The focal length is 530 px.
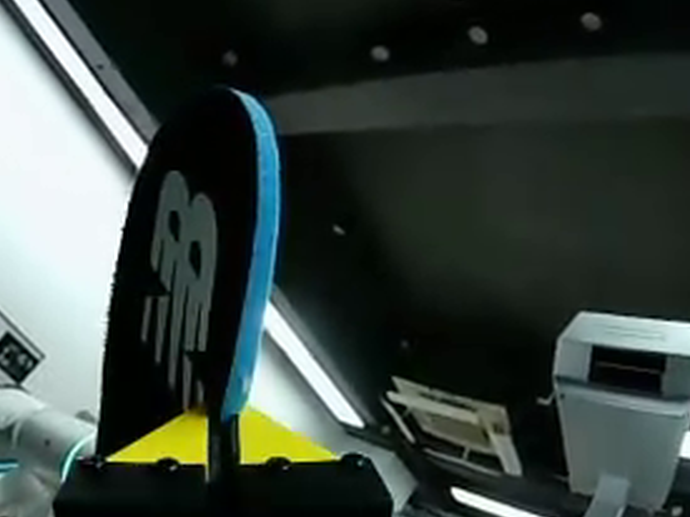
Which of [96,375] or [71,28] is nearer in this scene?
[71,28]

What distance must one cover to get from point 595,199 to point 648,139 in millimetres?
466

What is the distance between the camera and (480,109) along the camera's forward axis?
205.4cm

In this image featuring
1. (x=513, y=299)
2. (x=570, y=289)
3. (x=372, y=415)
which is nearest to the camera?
(x=570, y=289)

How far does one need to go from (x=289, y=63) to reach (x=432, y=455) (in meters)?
3.292

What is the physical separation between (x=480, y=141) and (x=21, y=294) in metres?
2.725

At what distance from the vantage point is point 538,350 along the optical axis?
3495 mm

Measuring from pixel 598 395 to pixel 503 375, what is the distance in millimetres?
3335

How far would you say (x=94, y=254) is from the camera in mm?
3035

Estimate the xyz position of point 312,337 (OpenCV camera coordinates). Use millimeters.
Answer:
(-238, 605, 4041)

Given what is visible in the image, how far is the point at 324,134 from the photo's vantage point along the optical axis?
10.966 feet

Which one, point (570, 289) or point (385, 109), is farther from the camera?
point (570, 289)

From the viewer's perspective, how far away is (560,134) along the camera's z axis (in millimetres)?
2346

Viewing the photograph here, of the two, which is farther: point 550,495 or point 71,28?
point 550,495

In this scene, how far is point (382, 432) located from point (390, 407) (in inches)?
26.55

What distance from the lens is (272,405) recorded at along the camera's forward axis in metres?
4.272

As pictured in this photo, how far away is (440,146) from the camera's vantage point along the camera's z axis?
2.865m

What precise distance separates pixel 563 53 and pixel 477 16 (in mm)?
582

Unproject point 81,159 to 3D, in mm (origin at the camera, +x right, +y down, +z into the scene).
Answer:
(-1601, -598, 2919)

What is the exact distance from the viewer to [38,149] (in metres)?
2.686

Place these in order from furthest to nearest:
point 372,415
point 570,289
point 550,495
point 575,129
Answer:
point 372,415, point 550,495, point 570,289, point 575,129

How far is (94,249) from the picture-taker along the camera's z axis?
3.040 metres

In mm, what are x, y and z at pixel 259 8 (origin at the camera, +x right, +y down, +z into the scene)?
(-441, -1410, 2741)
